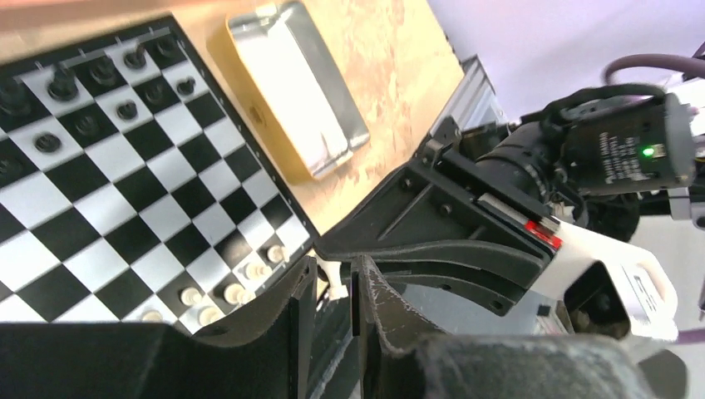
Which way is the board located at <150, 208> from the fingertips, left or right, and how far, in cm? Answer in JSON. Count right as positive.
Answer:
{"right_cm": -18}
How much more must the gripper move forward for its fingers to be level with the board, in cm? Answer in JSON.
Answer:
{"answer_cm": 13}
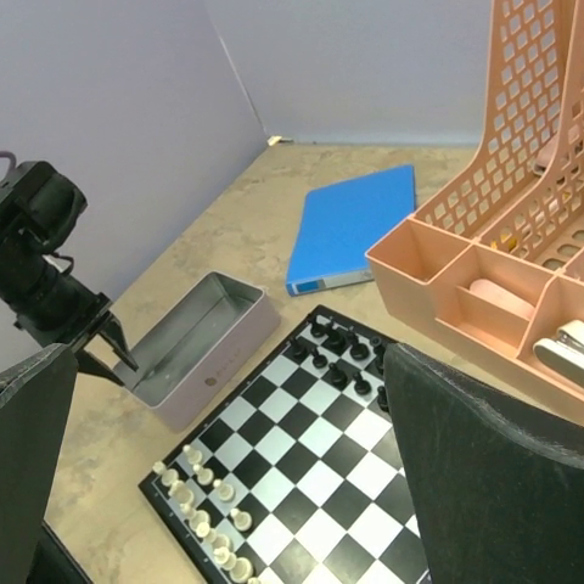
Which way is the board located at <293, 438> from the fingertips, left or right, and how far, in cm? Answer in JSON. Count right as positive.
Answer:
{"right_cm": 6}
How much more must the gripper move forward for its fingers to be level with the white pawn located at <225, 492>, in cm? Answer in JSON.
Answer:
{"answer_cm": 9}
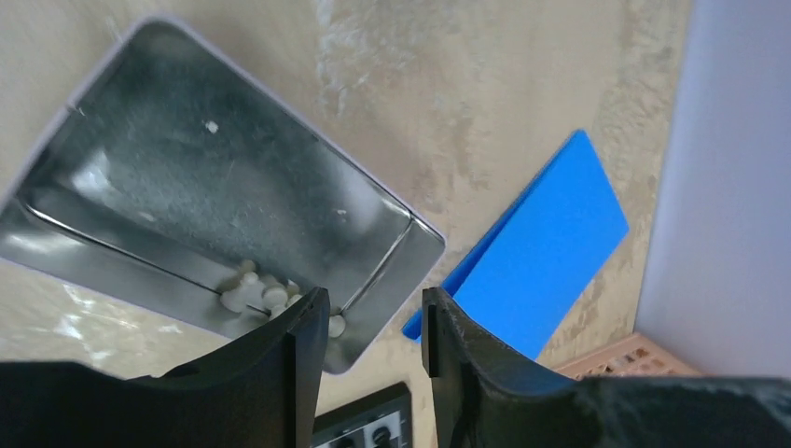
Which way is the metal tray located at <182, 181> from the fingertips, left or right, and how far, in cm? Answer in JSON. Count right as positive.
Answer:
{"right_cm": -11}
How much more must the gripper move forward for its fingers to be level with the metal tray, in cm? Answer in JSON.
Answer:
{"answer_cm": 8}
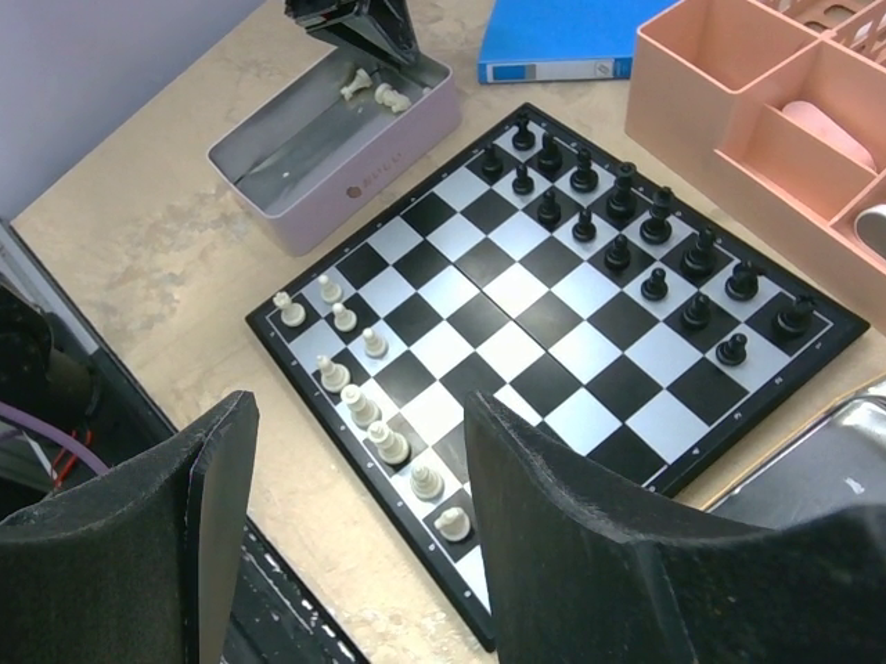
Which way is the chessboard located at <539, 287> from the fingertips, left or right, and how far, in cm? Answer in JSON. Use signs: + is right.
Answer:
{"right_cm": 12}
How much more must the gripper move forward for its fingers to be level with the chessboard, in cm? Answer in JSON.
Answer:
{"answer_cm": 20}
